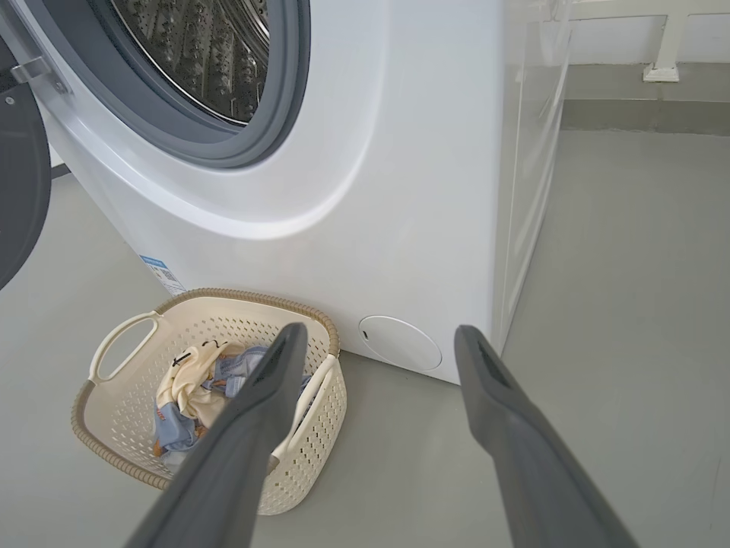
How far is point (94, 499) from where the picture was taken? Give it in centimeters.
~44.1 cm
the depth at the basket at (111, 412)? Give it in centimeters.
~42.7 cm
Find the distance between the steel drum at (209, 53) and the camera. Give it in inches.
~17.5 in
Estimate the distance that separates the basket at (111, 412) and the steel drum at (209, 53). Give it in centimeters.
~42.9 cm
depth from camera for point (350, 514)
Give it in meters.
~0.379 m
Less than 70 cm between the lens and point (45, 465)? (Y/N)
Y
